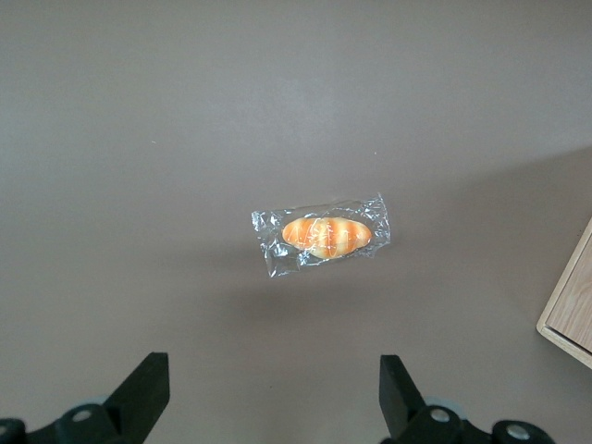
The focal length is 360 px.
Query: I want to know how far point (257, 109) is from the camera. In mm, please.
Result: 504 mm.
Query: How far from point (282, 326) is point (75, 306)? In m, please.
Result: 0.312 m.
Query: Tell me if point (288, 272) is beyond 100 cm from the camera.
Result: No.
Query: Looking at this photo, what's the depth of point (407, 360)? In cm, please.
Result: 56.6 cm.
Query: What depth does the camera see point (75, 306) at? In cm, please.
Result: 53.4 cm.
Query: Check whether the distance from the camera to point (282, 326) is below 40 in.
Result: Yes.
